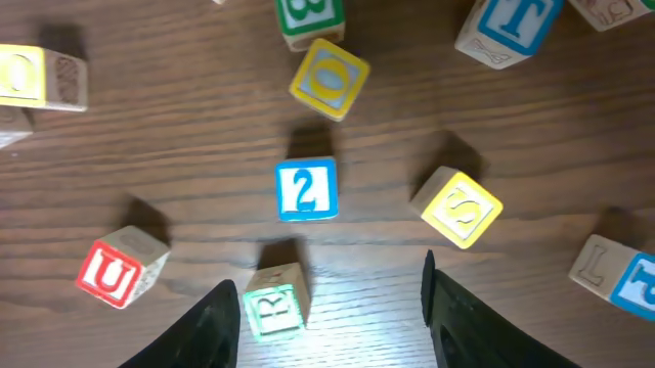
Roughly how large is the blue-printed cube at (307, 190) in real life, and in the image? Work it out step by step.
Actual size ≈ 3.1 cm
Edge pixels: (305, 159), (309, 220)
Size in the image = √((309 − 305)² + (220 − 159)²) = 61 px
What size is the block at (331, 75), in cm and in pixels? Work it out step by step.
Actual size ≈ 3.0 cm
Edge pixels: (314, 108), (344, 51)
Size in the image = √((344 − 314)² + (108 − 51)²) = 64 px
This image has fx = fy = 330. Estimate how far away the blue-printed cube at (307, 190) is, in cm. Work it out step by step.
Distance = focal length × actual size ÷ size in the image = 330 × 3.1 ÷ 61 = 16.8 cm
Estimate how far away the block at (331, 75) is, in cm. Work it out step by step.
Distance = focal length × actual size ÷ size in the image = 330 × 3.0 ÷ 64 = 15.5 cm
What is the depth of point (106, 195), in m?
0.20
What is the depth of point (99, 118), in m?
0.20
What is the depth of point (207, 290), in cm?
20.8
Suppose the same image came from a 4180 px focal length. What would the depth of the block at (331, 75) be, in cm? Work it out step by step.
Distance = focal length × actual size ÷ size in the image = 4180 × 3.0 ÷ 64 = 195.9 cm
